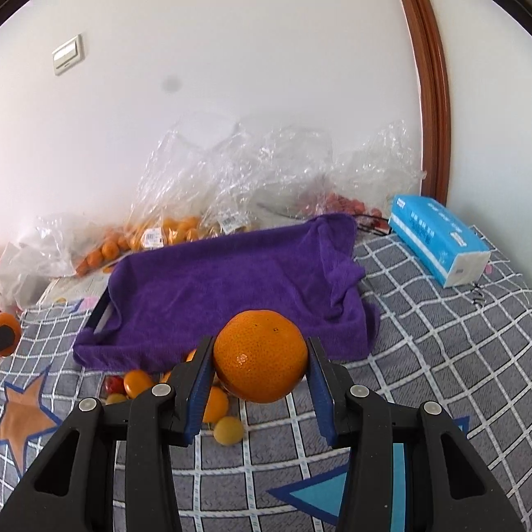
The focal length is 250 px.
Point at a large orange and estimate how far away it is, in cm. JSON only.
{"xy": [261, 351], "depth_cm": 9.3}
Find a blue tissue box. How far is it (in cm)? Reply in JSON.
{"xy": [443, 242], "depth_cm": 24.6}
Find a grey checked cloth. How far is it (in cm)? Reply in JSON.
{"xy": [456, 368], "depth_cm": 17.7}
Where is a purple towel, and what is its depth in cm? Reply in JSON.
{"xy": [172, 296], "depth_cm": 33.5}
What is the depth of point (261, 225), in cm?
41.2
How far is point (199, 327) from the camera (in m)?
0.28
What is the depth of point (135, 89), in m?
0.36
